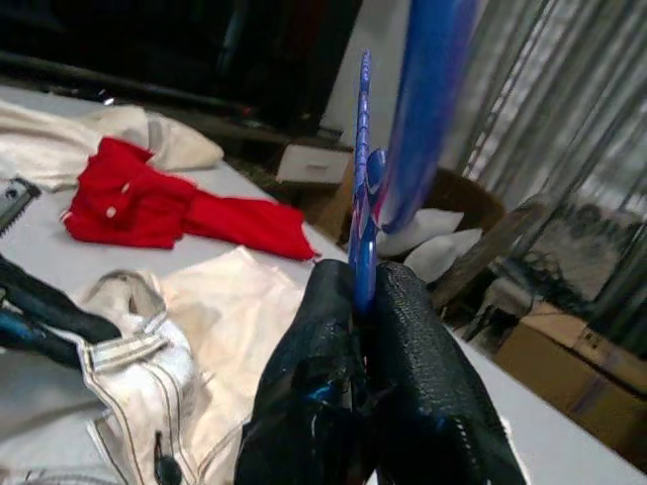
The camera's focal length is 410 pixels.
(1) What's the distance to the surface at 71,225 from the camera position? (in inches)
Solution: 21
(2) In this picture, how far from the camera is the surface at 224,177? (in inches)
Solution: 36
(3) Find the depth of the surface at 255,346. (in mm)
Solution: 415
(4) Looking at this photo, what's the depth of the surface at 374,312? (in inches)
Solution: 3
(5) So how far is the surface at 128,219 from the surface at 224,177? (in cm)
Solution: 38
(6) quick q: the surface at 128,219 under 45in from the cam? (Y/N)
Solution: Y.
